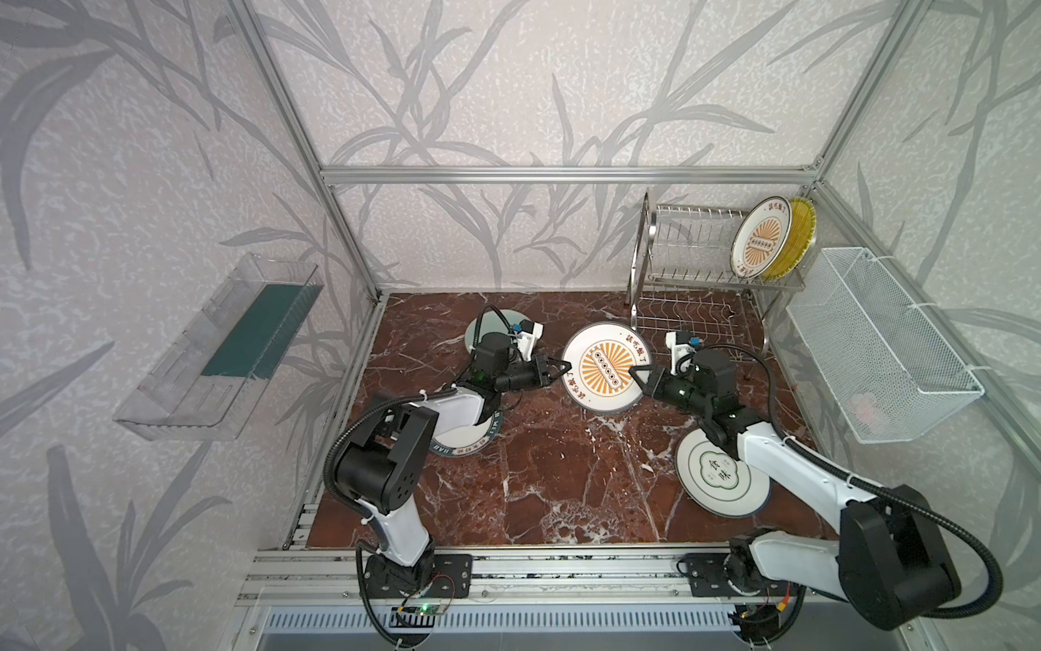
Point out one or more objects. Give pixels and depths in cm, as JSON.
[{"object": "yellow grid plate", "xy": [804, 219], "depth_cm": 80.7}, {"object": "aluminium cage frame", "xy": [328, 176], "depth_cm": 96.1}, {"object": "white wire mesh basket", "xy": [907, 387], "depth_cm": 61.2}]
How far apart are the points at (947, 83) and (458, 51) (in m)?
0.878
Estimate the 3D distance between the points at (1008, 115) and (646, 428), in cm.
80.3
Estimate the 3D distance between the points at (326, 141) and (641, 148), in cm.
73.1
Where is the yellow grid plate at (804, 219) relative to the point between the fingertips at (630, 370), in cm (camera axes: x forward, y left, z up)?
-4.7, -34.2, 31.0
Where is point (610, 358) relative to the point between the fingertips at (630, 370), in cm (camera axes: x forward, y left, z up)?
1.5, 4.1, 2.5
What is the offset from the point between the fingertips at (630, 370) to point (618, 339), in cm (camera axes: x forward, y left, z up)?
2.1, 2.1, 6.5
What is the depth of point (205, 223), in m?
0.672
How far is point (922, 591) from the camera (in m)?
0.412
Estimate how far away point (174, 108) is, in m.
0.613
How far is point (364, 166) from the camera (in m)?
0.963
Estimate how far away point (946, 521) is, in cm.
40.4
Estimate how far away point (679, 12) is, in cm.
74.8
